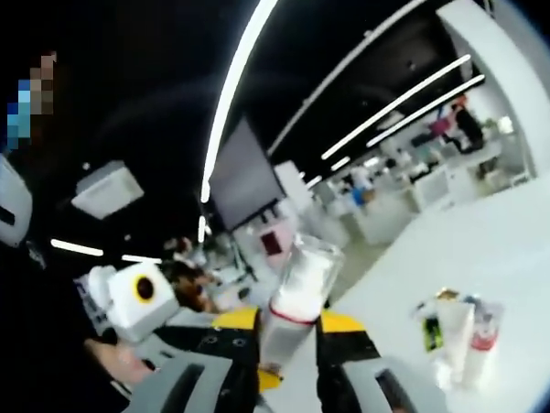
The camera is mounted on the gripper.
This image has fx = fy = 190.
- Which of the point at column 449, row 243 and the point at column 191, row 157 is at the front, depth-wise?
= point at column 449, row 243
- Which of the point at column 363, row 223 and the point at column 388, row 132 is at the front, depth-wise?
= point at column 363, row 223
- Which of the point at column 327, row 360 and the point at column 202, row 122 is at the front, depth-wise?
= point at column 327, row 360
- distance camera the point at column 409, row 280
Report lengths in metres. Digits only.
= 0.5
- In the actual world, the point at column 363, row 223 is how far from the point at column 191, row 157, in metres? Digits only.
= 2.9
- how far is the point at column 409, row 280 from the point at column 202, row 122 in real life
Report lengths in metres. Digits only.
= 2.7
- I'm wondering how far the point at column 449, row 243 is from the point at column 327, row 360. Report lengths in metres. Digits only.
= 0.8
